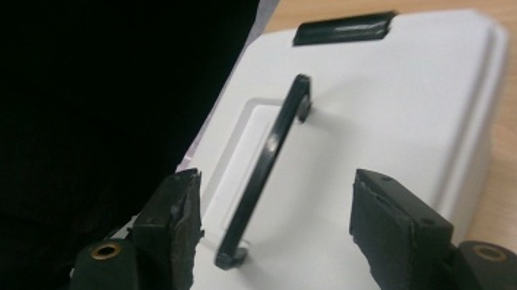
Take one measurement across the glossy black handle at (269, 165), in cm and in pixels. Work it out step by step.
True span ≈ 12.2 cm
Endpoints: (225, 268), (309, 77)
Span in pixels = √((309 - 225)² + (268 - 77)²) = 209 px
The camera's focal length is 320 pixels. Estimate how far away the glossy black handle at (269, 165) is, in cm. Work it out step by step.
Depth = focal length × true span / span in pixels = 320 × 12.2 / 209 = 18.7 cm
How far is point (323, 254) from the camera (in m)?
0.168
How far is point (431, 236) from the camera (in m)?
0.069
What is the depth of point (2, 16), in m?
0.791
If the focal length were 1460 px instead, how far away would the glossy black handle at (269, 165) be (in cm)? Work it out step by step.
Depth = focal length × true span / span in pixels = 1460 × 12.2 / 209 = 85.2 cm
